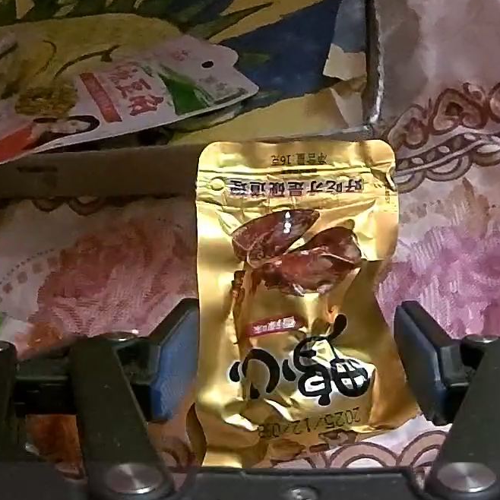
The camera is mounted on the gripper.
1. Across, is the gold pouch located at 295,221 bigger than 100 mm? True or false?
false
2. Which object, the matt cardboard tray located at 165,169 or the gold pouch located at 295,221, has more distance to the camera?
matt cardboard tray
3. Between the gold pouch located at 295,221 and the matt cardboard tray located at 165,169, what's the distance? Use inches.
5.0
